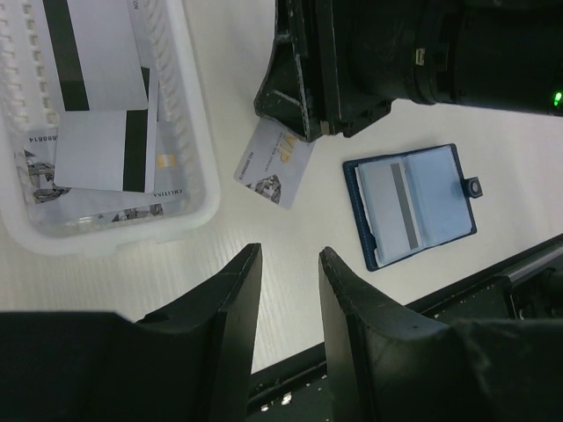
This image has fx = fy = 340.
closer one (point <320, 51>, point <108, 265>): Point <320, 51>
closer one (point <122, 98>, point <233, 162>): Point <122, 98>
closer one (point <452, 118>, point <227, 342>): Point <227, 342>
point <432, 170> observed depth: 35.8 centimeters
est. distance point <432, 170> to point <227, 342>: 34.0 centimeters
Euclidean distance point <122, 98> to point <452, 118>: 36.6 centimeters
